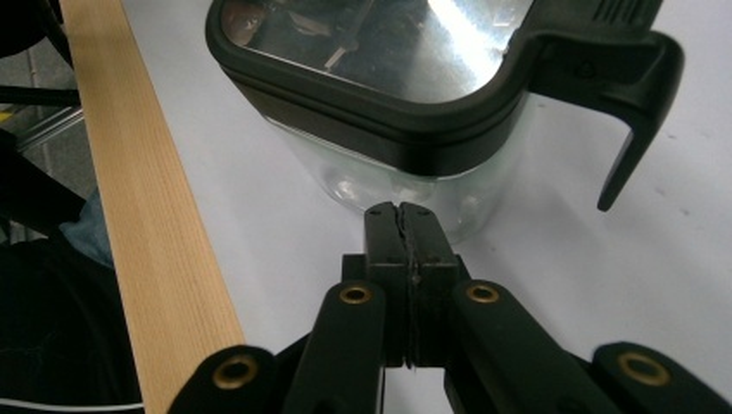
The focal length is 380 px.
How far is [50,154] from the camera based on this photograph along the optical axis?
3.635ft

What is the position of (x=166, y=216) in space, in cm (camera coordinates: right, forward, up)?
(-9.8, 18.5, -0.5)

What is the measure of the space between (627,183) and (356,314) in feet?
0.419

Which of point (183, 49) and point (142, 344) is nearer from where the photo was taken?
point (142, 344)

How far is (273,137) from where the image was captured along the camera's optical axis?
18.2 centimetres

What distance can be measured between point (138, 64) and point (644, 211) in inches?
10.50

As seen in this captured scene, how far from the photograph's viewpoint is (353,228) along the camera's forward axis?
0.158 meters

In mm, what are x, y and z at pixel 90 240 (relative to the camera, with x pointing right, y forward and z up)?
(-217, 295, -27)

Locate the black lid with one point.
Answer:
[380,95]

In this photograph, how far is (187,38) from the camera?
216 mm

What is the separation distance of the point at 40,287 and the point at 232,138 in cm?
19.6

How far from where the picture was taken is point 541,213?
0.143 metres

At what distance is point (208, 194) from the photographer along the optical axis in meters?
0.179

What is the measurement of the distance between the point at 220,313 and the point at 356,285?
0.114 metres

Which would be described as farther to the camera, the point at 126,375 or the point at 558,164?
the point at 126,375

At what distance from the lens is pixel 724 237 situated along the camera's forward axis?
0.127 meters

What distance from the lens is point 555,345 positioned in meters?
0.057

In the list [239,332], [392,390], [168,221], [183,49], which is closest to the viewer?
[392,390]
